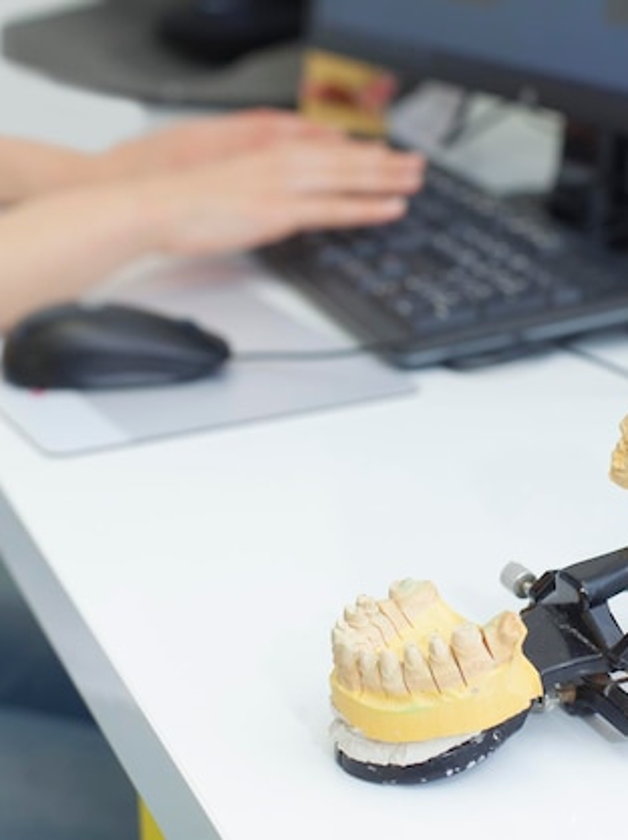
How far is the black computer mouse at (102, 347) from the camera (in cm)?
79.0
